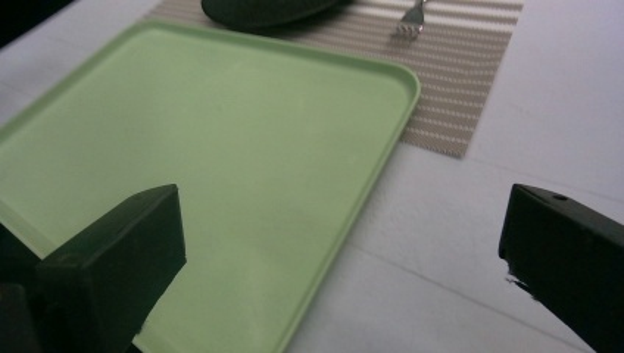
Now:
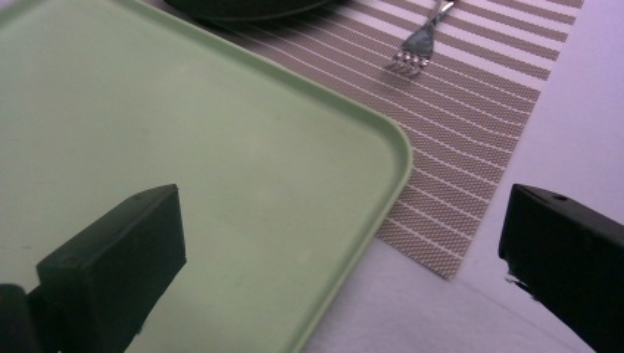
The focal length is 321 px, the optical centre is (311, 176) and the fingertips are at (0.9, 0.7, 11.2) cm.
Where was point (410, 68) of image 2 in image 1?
[409, 34]
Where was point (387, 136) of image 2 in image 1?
[400, 78]
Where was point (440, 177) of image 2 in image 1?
[443, 98]
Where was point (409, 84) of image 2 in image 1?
[410, 46]
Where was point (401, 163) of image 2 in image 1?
[411, 94]
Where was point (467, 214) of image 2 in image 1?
[467, 115]
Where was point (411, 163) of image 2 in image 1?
[419, 93]
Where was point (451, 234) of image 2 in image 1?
[457, 130]
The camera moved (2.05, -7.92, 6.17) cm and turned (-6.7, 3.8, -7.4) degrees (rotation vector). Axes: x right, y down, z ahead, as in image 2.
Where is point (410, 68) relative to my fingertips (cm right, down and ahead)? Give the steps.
In image 1: (409, 34)
Lens distortion: small
Corrected for the turn = (409, 34) rotated by (6.7, -3.8, 7.4) degrees = (412, 3)
Disparity in y = 3 − 68 = -65 px
Pixels from centre = 3 − 176 = -173 px
Depth = (focal length × move down − pixels from centre × move ahead) / disparity = (321 × (-7.92) − (-173) × 6.17) / (-65) = (-2542.32 − (-1067.41)) / (-65) = -1474.91 / (-65) = 22.7 cm
Right of the camera = (x − centre x) × depth / focal length = (410 − 311) × 22.7 / 321 = 7.0 cm
Down from the camera = (y − centre y) × depth / focal length = (68 − 176) × 22.7 / 321 = -7.6 cm
From the fingertips = (right, down, depth) − fingertips = (7.0, -7.6, 22.7) − (0.9, 0.7, 11.2) = (6.1, -8.3, 11.5) cm
Between the fingers? no
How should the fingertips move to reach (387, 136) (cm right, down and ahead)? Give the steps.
In image 1: (400, 78)
Lens distortion: small
Corrected for the turn = (400, 78) rotated by (6.7, -3.8, 7.4) degrees = (395, 49)
Disparity in y = 49 − 136 = -87 px
Pixels from centre = 49 − 176 = -127 px
Depth = (focal length × move down − pixels from centre × move ahead) / disparity = (321 × (-7.92) − (-127) × 6.17) / (-87) = (-2542.32 − (-783.59)) / (-87) = -1758.73 / (-87) = 20.2 cm
Right of the camera = (x − centre x) × depth / focal length = (387 − 311) × 20.2 / 321 = 4.8 cm
Down from the camera = (y − centre y) × depth / focal length = (136 − 176) × 20.2 / 321 = -2.5 cm
From the fingertips = (right, down, depth) − fingertips = (4.8, -2.5, 20.2) − (0.9, 0.7, 11.2) = (3.9, -3.2, 9.0) cm
Between the fingers? no
